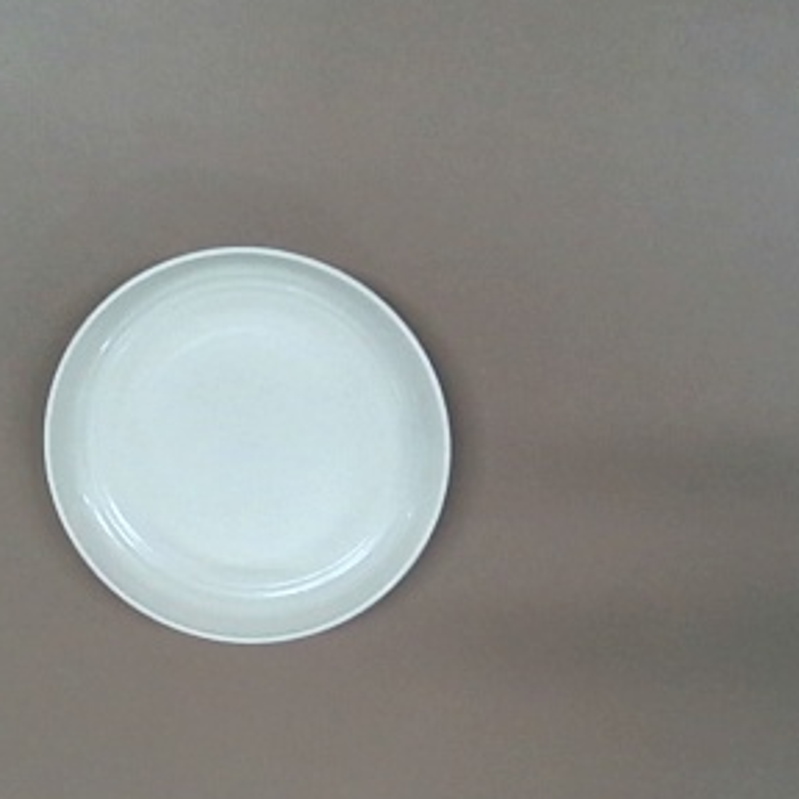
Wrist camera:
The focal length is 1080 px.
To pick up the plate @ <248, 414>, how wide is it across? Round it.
Around 20 centimeters across.

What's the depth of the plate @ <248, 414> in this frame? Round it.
Roughly 54 centimeters from the viewpoint.

